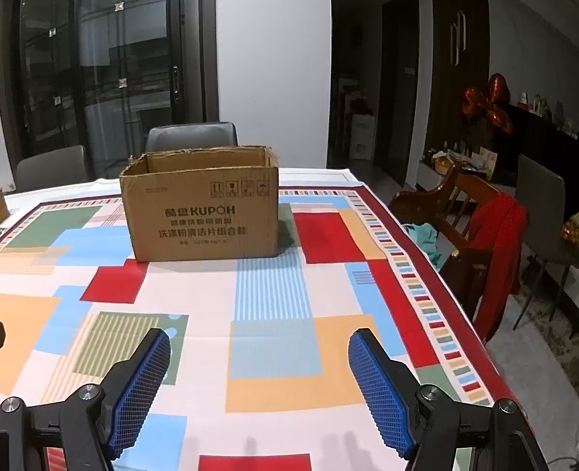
the spot at <69, 161> vs the spot at <232, 440> nearer ... the spot at <232, 440>
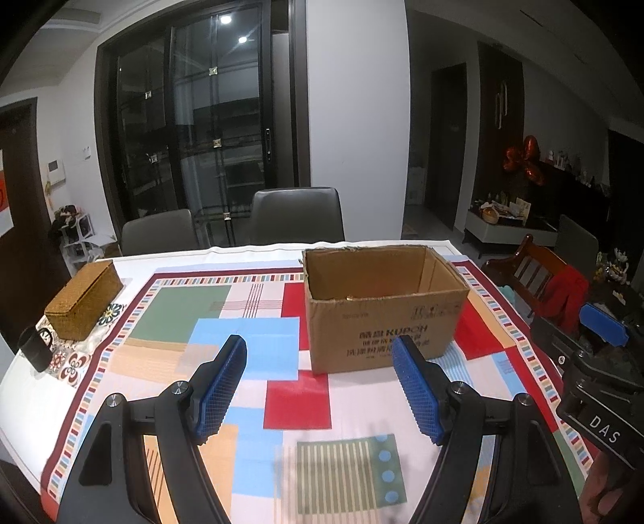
the spot at <123, 149> vs the spot at <496, 306> nearer ... the spot at <496, 306>
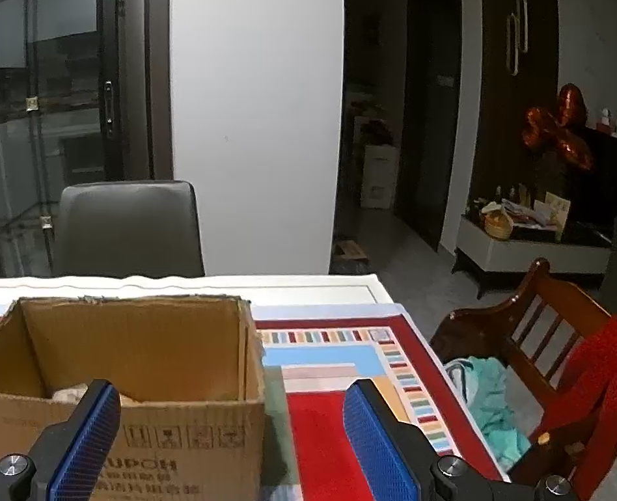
the spot at <118, 334> vs the spot at <526, 493> nearer ... the spot at <526, 493>
